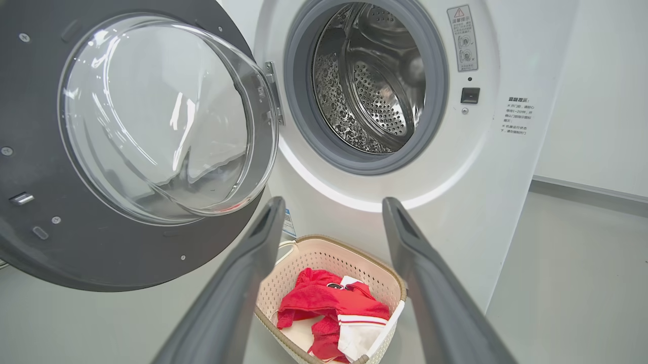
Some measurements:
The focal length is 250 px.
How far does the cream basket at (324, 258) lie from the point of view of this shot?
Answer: Looks like 609 mm.
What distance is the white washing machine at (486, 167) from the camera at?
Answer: The depth is 349 mm.
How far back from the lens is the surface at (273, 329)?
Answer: Approximately 405 mm.
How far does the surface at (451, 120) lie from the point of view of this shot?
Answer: The camera is 364 mm from the surface at (451, 120).
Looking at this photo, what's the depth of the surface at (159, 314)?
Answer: Estimated at 632 mm.
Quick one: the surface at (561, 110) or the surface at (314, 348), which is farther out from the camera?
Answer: Looks like the surface at (561, 110).
